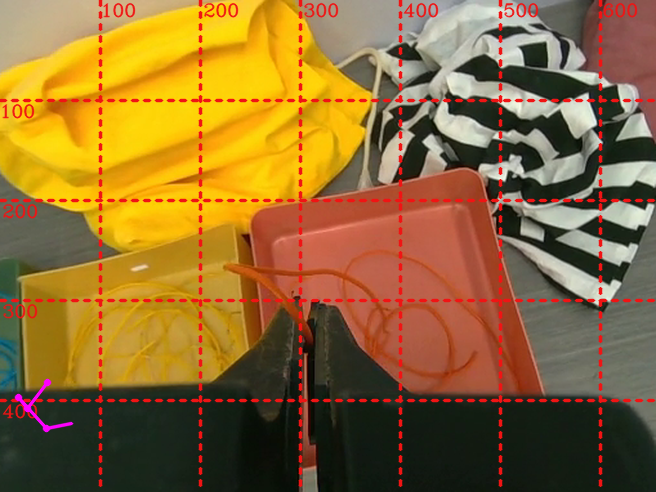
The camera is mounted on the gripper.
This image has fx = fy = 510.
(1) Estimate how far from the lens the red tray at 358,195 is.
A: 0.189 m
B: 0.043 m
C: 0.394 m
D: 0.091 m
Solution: C
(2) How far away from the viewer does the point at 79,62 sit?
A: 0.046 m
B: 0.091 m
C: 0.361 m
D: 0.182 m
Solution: C
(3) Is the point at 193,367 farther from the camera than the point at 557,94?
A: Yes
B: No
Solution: A
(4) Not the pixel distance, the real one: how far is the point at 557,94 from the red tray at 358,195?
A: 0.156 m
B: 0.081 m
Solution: A
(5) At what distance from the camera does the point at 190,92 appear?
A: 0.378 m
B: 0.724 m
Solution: A
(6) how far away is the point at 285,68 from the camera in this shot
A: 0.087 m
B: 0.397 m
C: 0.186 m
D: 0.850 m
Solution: B
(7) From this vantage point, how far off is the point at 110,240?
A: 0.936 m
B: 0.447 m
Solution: B
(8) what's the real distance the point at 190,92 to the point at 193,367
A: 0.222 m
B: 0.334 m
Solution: A
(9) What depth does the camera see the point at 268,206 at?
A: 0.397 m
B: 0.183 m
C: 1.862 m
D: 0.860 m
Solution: A
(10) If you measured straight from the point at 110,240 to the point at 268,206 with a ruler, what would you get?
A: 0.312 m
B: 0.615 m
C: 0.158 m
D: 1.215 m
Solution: C
